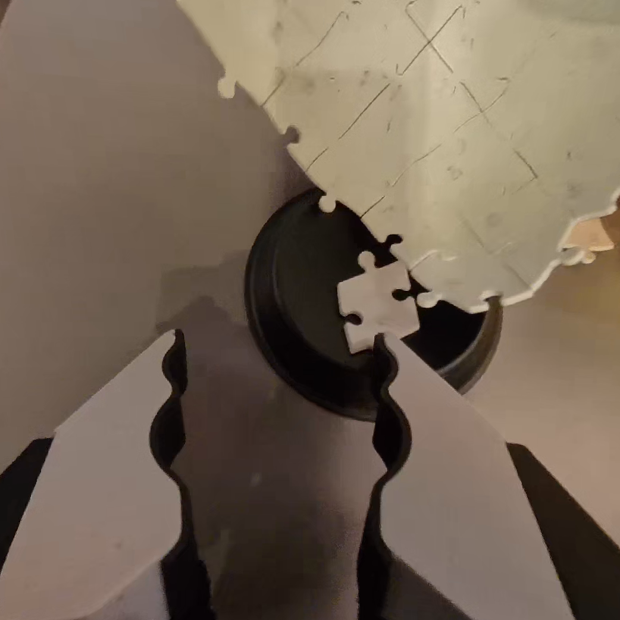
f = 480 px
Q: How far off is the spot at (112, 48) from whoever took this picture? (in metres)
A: 0.203 m.
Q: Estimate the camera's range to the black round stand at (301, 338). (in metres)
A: Roughly 0.153 m from the viewpoint.
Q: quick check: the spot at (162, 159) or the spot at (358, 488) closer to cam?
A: The spot at (358, 488) is in front.
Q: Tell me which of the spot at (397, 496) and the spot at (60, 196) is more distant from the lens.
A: It would be the spot at (60, 196).
